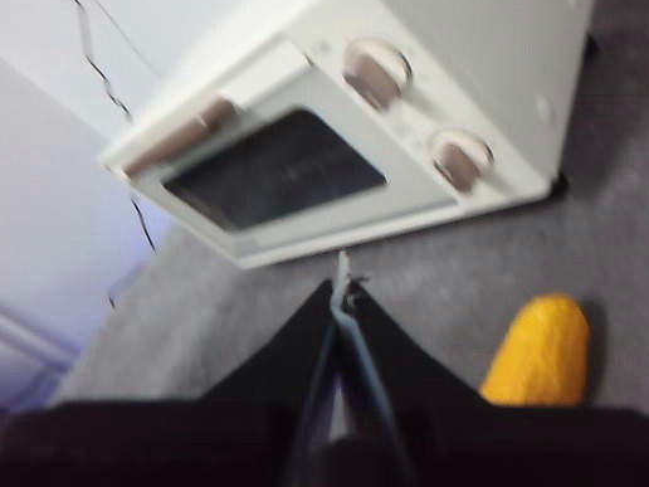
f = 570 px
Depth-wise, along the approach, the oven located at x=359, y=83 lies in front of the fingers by 7 inches.
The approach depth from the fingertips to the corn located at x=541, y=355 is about 4 inches.
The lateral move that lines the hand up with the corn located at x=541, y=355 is 4 inches right.
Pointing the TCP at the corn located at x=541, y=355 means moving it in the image down.
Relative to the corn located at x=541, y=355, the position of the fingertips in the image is higher.
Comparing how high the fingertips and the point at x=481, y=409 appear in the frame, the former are higher.
